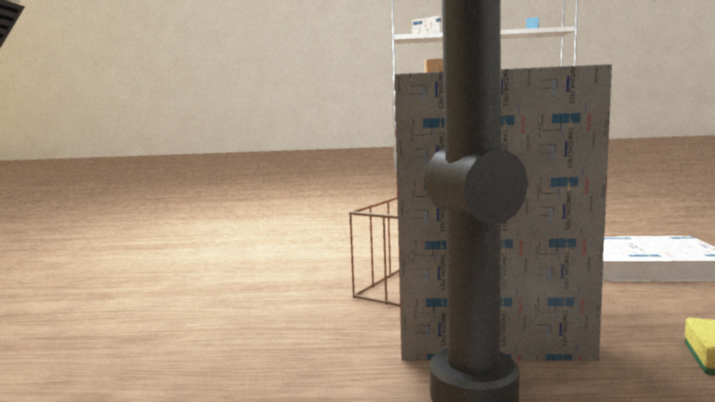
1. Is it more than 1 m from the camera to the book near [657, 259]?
nope
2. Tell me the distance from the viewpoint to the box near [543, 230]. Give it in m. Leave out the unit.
0.480
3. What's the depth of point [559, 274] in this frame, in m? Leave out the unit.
0.486
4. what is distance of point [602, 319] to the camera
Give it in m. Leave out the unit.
0.594
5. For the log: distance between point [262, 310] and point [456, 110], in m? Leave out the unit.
0.401
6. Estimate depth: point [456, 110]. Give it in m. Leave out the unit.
0.383
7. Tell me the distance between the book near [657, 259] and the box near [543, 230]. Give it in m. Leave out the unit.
0.343
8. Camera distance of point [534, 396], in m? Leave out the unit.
0.442
